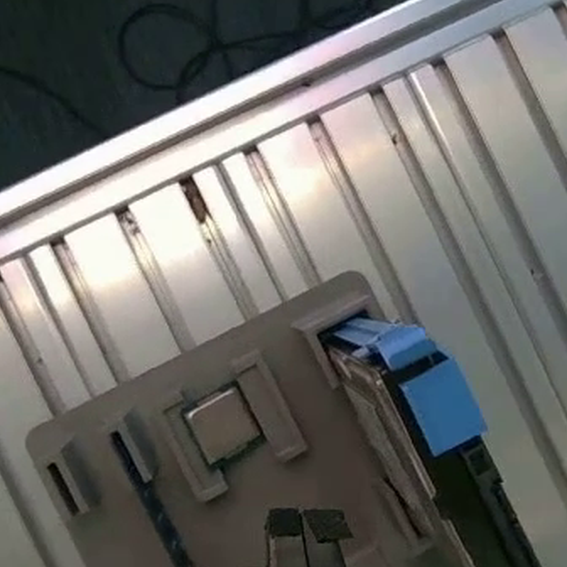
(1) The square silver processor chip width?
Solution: 3.3 cm
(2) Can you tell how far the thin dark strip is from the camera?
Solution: 35.2 cm
